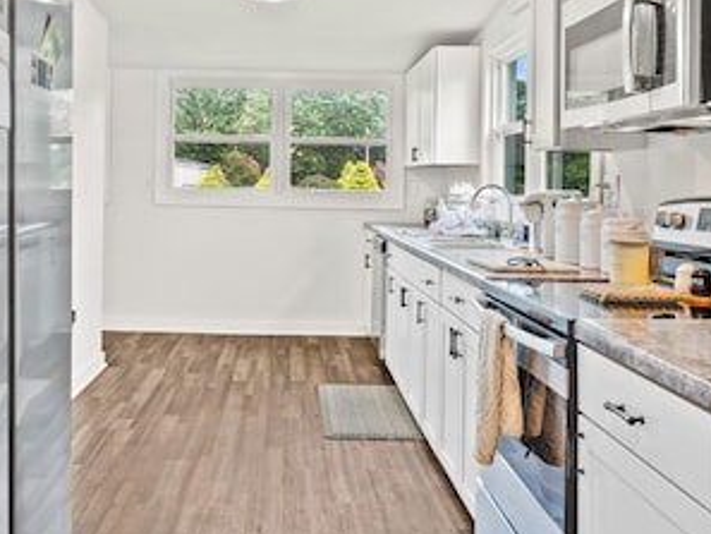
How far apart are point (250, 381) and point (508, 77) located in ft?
7.67

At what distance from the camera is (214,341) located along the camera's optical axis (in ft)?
22.3

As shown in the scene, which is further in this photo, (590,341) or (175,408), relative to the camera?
(175,408)

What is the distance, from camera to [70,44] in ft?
8.91

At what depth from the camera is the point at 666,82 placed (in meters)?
2.21

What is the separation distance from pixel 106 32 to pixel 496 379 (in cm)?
431

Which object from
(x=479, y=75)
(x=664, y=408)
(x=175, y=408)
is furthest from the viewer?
(x=479, y=75)

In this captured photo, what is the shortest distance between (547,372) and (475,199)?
3351mm

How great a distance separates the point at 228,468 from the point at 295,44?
3.49 m

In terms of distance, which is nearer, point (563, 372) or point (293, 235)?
point (563, 372)

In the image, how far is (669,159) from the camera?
3.04 metres

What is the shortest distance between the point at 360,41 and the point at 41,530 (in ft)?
14.8

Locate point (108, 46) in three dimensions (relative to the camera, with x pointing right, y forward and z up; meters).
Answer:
(-1.77, 6.47, 1.58)

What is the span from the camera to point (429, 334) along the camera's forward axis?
13.2ft

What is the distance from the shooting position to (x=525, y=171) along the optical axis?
5.14 metres

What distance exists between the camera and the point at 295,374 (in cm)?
573

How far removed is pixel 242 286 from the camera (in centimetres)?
715

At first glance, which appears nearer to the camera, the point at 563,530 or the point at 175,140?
the point at 563,530

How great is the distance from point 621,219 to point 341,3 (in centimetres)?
326

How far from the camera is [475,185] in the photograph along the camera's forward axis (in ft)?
20.5

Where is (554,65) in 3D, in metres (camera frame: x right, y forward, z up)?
(0.68, 3.23, 0.70)

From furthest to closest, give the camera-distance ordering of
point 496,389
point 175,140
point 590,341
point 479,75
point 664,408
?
1. point 175,140
2. point 479,75
3. point 496,389
4. point 590,341
5. point 664,408

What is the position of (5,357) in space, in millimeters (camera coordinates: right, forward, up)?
(-877, 2303, -228)
